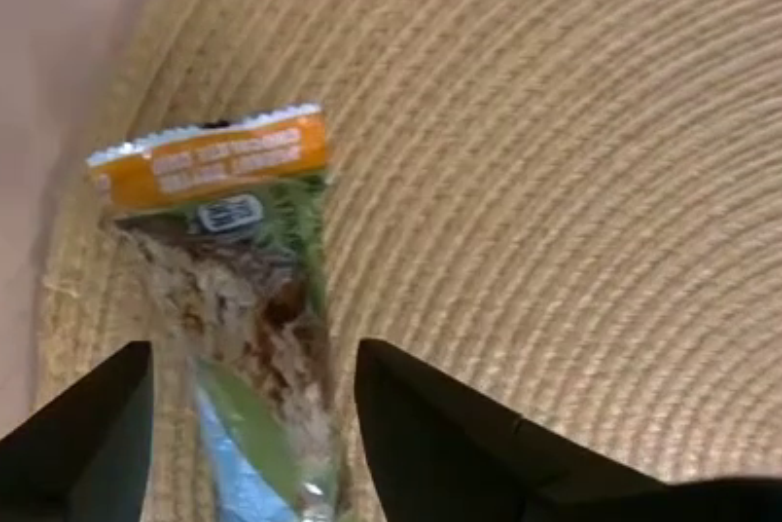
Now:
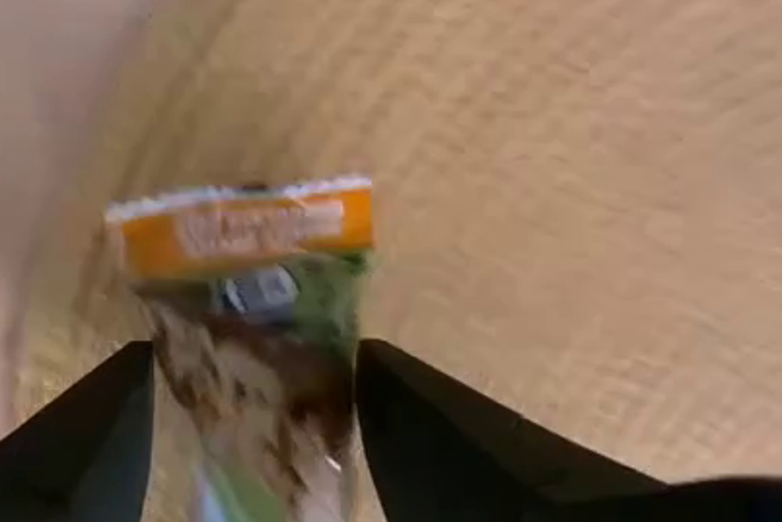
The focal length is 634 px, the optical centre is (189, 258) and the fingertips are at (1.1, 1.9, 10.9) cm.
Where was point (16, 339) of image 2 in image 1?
[45, 246]
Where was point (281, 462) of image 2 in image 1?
[263, 363]
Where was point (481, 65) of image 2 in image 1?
[465, 6]
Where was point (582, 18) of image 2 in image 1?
out of view
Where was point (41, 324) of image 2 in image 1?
[68, 234]
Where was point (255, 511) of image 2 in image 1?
[245, 408]
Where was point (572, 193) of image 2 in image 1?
[543, 123]
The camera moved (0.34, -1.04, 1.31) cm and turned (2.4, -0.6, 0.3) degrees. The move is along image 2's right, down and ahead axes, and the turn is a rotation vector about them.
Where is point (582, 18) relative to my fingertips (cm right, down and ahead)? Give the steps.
In image 1: out of view, so can't triangulate
Estimated depth ≈ 10.7 cm
Right of the camera = (x - centre x) * depth / focal length = (582 - 189) * 10.7 / 634 = 6.6 cm
Down from the camera = (y - centre y) * depth / focal length = (18 - 258) * 10.7 / 634 = -4.1 cm
From the fingertips = (right, down, depth) - fingertips = (6.6, -4.1, 10.7) - (1.1, 1.9, 10.9) = (5.5, -6.0, -0.2) cm
Between the fingers? no
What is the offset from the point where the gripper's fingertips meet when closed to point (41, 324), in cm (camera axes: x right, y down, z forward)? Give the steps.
In image 1: (68, 234)
Lens distortion: small
Corrected for the turn = (68, 234) rotated by (-2.4, 0.6, -0.3) degrees = (75, 261)
Shift in y = 261 - 324 = -63 px
Pixels from centre = 261 - 258 = 3 px
Depth = (focal length * move down - pixels from centre * move ahead) / shift = (634 * (-1.04) - 3 * 1.31) / (-63) = (-659.36 - 3.93) / (-63) = -663.29 / (-63) = 10.5 cm
Right of the camera = (x - centre x) * depth / focal length = (41 - 189) * 10.5 / 634 = -2.5 cm
Down from the camera = (y - centre y) * depth / focal length = (324 - 258) * 10.5 / 634 = 1.1 cm
From the fingertips = (right, down, depth) - fingertips = (-2.5, 1.1, 10.5) - (1.1, 1.9, 10.9) = (-3.6, -0.8, -0.4) cm
Between the fingers? maybe
